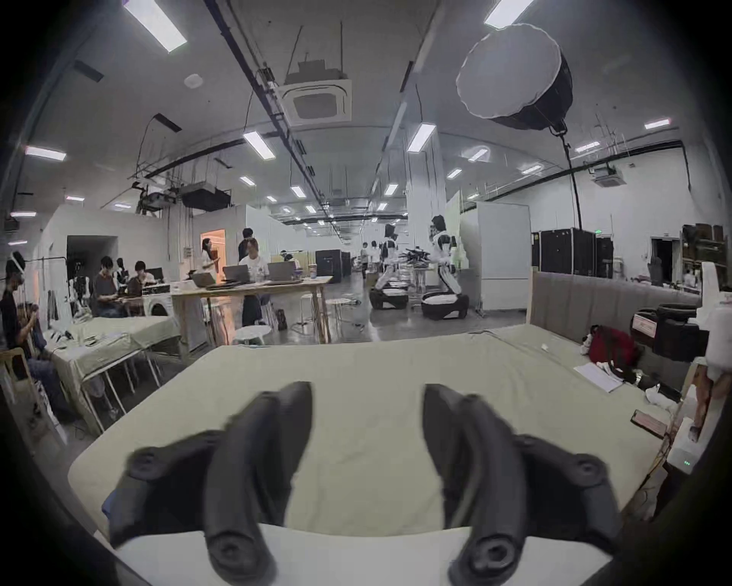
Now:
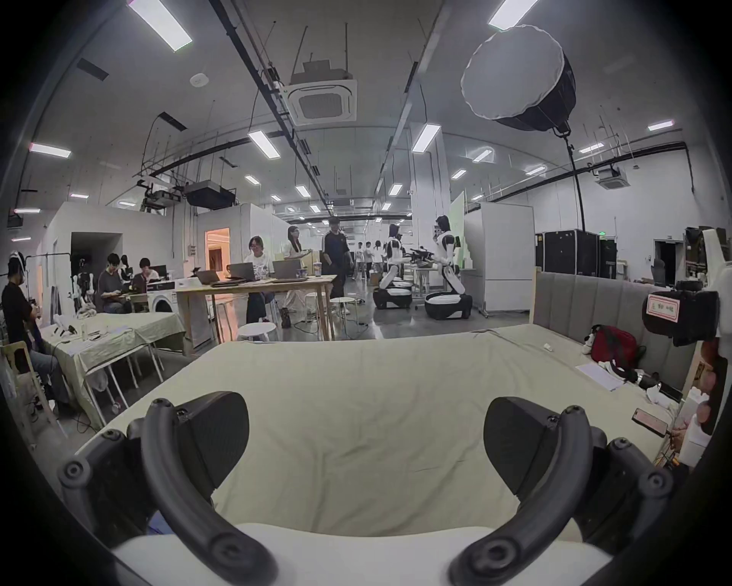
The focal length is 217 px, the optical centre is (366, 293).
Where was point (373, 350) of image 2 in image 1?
[368, 352]
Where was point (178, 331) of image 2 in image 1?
[174, 335]
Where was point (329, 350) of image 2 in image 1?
[325, 354]
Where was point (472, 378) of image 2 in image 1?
[469, 381]
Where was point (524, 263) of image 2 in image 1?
[520, 262]
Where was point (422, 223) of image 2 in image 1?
[418, 223]
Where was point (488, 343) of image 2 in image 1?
[485, 345]
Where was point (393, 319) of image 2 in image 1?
[389, 320]
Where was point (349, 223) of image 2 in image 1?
[345, 224]
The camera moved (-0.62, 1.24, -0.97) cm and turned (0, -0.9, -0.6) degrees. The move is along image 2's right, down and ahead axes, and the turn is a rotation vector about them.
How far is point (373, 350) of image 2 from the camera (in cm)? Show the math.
Match in image 1: (368, 352)
Lens distortion: small
Corrected for the turn = (368, 352) rotated by (0, 0.9, 0.6) degrees = (371, 352)
Parallax in x = 371 - 373 = -2 px, too small to triangulate
Estimated depth ≈ 102.3 cm
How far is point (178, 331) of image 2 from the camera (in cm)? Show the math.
Match in image 1: (174, 335)
Lens distortion: too large to triangulate
Estimated depth ≈ 143.9 cm
